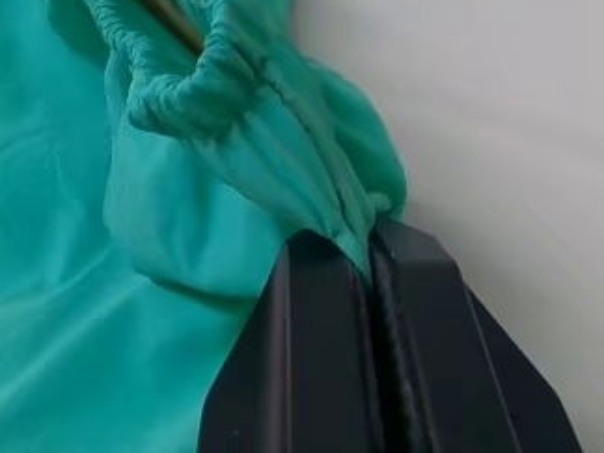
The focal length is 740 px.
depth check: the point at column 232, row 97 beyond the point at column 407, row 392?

yes

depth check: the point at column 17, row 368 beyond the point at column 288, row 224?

yes

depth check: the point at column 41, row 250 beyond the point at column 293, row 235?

yes

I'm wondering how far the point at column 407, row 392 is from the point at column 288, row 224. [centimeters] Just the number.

3.1

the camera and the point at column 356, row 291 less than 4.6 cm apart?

no

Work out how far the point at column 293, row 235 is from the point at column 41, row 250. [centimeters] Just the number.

11.9

